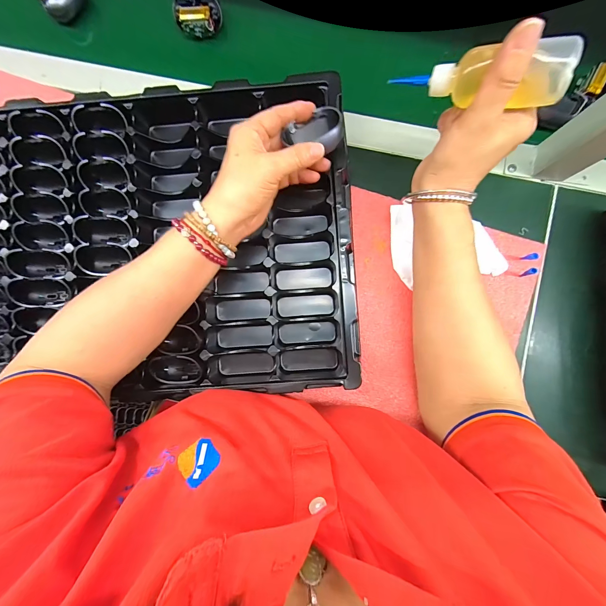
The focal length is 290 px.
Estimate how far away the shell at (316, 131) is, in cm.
26.6
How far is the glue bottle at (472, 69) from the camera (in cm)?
20.4
